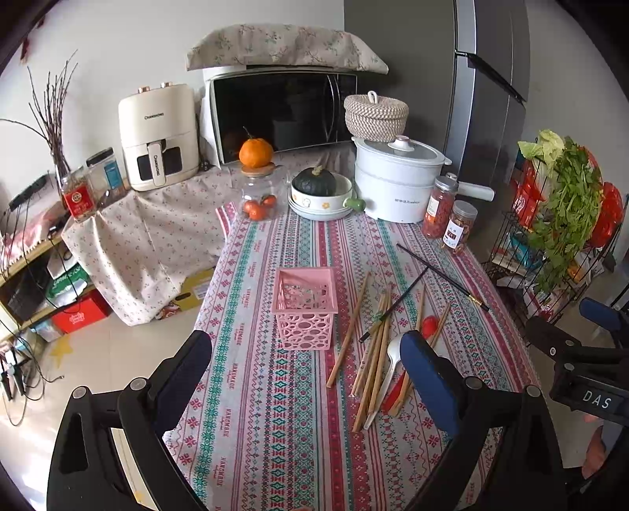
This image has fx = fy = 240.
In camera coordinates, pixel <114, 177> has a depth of 49.1 centimeters.
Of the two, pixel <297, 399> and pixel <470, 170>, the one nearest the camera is pixel <297, 399>.
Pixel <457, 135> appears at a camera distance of 57.3 centimeters.
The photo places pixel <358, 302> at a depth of 40.3 centimeters.
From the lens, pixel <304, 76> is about 53.2 centimeters away.
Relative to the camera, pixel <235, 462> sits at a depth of 21.3 centimeters.
